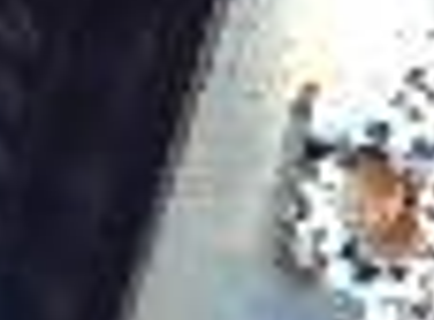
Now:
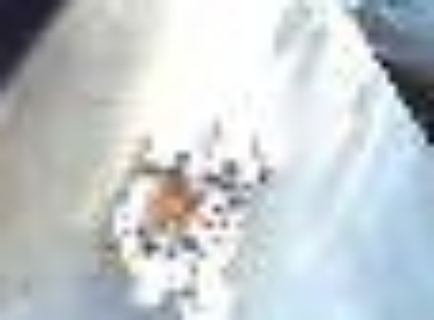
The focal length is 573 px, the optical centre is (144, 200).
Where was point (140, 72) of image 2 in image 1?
[278, 6]
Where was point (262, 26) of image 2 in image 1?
out of view
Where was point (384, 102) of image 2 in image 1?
out of view
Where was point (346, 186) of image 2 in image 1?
out of view
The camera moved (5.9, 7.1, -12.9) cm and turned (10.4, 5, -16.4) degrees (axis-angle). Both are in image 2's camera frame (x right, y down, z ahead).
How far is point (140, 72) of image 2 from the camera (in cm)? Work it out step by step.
In image 1: (278, 6)
Lens distortion: too large to triangulate
Depth by eye ≈ 43.3 cm
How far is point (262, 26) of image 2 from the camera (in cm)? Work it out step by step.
In image 1: out of view, so can't triangulate
Depth by eye ≈ 46.3 cm
